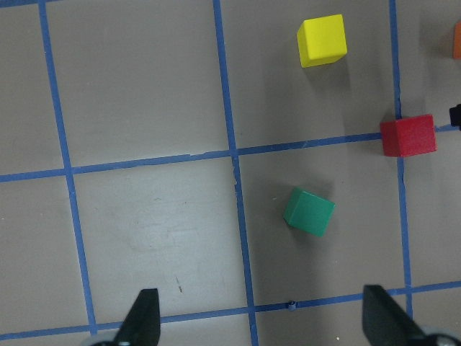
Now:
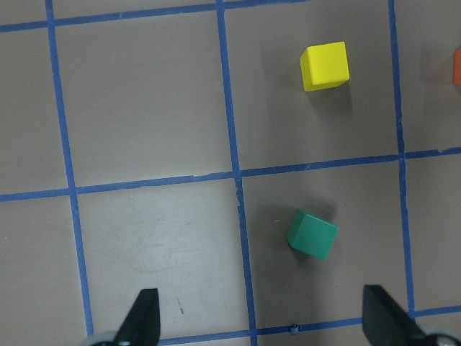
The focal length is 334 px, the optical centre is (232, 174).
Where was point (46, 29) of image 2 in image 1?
[36, 5]
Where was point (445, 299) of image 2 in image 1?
[442, 275]
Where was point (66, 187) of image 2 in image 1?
[62, 167]
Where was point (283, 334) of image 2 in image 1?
[281, 310]
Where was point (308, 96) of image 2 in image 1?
[305, 72]
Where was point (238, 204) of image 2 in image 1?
[235, 182]
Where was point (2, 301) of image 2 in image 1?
[2, 281]
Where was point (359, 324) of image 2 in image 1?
[357, 301]
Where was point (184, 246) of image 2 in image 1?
[181, 225]
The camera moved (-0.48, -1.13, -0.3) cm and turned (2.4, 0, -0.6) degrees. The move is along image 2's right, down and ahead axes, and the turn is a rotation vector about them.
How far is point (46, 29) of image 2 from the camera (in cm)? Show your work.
Match in image 1: (36, 5)
Lens distortion: small
Without the rotation = (36, 5) rotated by (-2.4, 0, 0.6) degrees = (42, 20)
Disparity in y = 20 − 29 = -9 px, too small to triangulate
Depth by eye ≈ 47.0 cm
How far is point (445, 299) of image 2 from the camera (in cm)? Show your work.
Match in image 1: (442, 275)
Lens distortion: small
Without the rotation = (442, 275) rotated by (-2.4, 0, 0.6) degrees = (444, 293)
Disparity in y = 293 − 299 = -6 px, too small to triangulate
Depth by eye ≈ 50.4 cm
